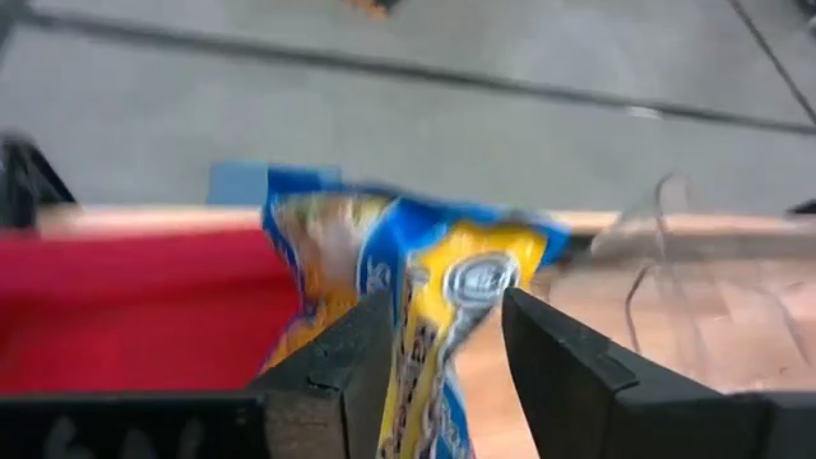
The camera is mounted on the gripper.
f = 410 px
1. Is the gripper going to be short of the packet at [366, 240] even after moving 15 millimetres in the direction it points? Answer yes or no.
yes
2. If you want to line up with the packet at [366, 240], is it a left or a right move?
Left!
